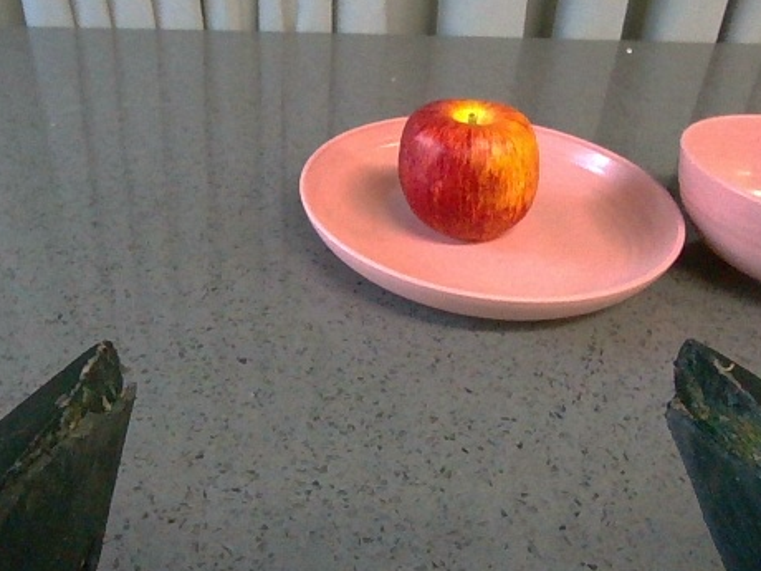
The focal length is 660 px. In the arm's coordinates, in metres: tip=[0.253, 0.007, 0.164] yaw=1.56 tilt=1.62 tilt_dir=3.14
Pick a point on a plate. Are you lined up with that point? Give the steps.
Plate: at (594, 250)
Spot straight below the gripper: below the picture
Error right in the picture: about 0.131 m
Error up in the picture: about 0.207 m
Picture right, in the arm's axes = (cos(yaw), sin(yaw)) = (cos(1.56), sin(1.56)) = (0.011, 1.000)
Picture up, in the arm's axes = (-sin(yaw), cos(yaw)) = (-1.000, 0.011)
Move = error right * picture right + error up * picture up = 0.131 * (0.011, 1.000) + 0.207 * (-1.000, 0.011) = (-0.206, 0.133) m
New position = tip + move = (0.253, 0.007) + (-0.206, 0.133) = (0.047, 0.140) m
Length of the move = sqrt((-0.206)^2 + 0.133^2) = 0.245 m
Lined up (within 0.02 m)? 0.245 >= 0.02, so no
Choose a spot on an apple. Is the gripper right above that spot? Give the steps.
Apple: at (470, 169)
Spot straight below the gripper: below the picture
Error right in the picture: about 0.060 m
Error up in the picture: about 0.204 m
Picture right, in the arm's axes = (cos(yaw), sin(yaw)) = (cos(1.56), sin(1.56)) = (0.011, 1.000)
Picture up, in the arm's axes = (-sin(yaw), cos(yaw)) = (-1.000, 0.011)
Move = error right * picture right + error up * picture up = 0.060 * (0.011, 1.000) + 0.204 * (-1.000, 0.011) = (-0.203, 0.062) m
New position = tip + move = (0.253, 0.007) + (-0.203, 0.062) = (0.050, 0.069) m
Length of the move = sqrt((-0.203)^2 + 0.062^2) = 0.212 m
Lined up (within 0.02 m)? 0.212 >= 0.02, so no
